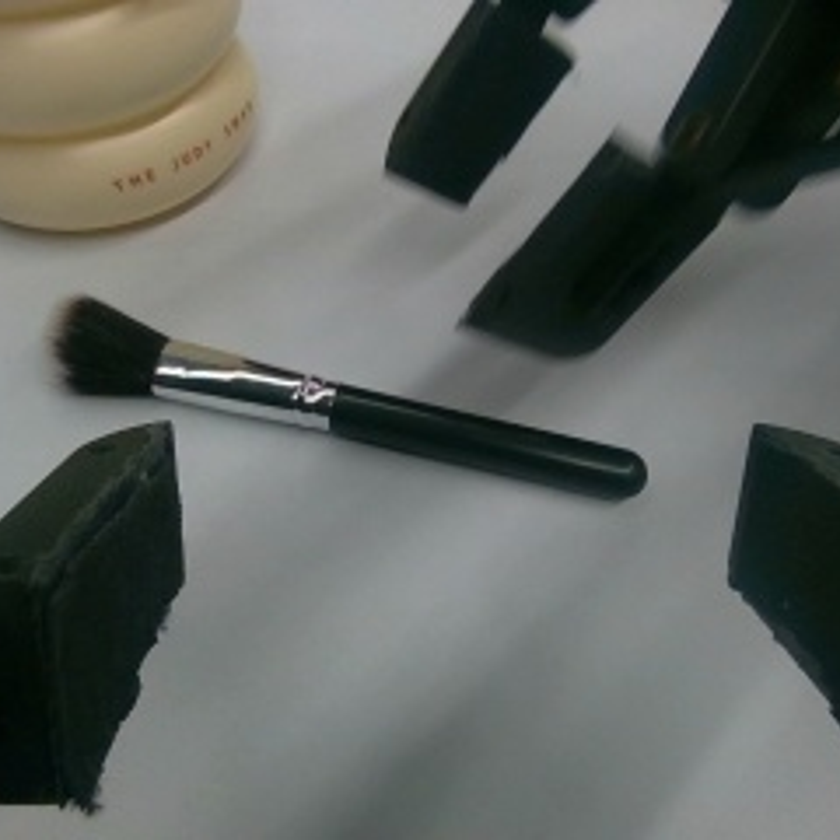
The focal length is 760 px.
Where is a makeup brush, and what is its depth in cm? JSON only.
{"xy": [127, 358], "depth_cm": 18.8}
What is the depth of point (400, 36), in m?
0.291
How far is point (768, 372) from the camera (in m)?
0.198
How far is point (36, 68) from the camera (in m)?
0.179
